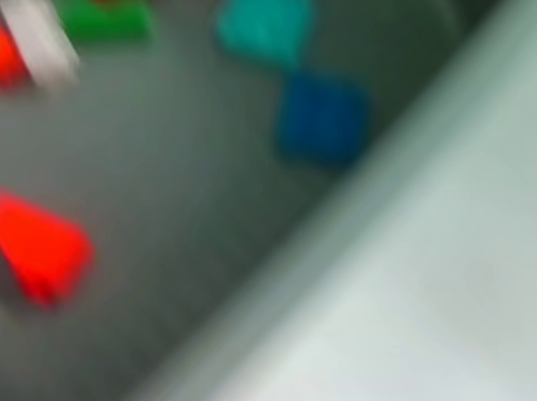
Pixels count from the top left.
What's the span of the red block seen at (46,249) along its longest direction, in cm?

About 3.7 centimetres.

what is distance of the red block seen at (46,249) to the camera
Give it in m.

Its depth is about 0.311 metres.

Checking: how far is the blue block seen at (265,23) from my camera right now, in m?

That's 0.361 metres.

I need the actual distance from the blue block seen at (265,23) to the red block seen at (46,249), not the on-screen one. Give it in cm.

That's roughly 11.3 centimetres.

